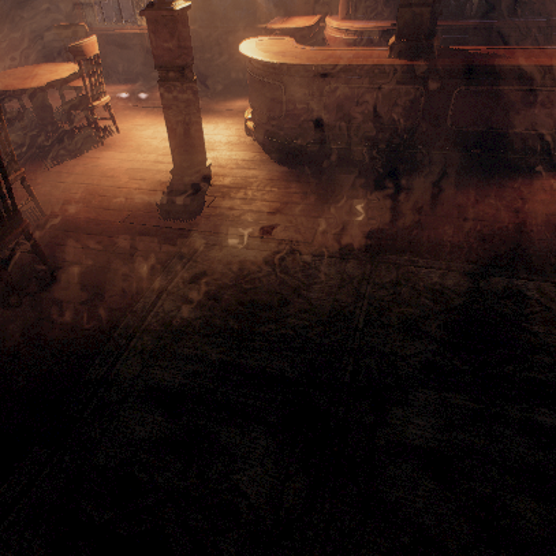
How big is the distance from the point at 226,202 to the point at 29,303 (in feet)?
7.25

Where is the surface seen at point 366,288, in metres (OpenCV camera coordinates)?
(0.67, 0.11, 3.46)

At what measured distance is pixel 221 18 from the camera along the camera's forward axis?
7906 millimetres

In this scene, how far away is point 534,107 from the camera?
492 cm

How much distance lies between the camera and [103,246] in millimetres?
4153

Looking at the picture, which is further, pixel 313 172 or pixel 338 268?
pixel 313 172

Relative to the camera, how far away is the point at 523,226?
4211 millimetres

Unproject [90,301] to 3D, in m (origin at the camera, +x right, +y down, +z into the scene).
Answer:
(-1.54, 0.21, 3.49)

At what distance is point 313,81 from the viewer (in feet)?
17.5

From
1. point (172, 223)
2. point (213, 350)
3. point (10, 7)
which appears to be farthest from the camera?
point (10, 7)

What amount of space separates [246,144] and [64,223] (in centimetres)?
265

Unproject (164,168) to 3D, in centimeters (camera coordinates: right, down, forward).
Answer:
(-143, -131, 555)

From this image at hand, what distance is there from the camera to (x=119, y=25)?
833cm

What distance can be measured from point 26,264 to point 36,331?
103 cm

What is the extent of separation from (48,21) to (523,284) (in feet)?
30.9

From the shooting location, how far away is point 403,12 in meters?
4.95

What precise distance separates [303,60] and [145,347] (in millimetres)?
3821

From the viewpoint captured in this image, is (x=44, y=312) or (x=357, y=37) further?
(x=357, y=37)

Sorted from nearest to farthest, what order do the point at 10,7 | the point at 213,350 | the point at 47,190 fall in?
the point at 213,350, the point at 47,190, the point at 10,7

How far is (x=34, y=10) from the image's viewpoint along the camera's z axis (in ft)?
28.3

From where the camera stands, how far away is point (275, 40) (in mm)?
6271

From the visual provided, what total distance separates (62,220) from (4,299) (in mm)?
1314

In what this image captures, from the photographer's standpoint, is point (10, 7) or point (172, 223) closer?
point (172, 223)
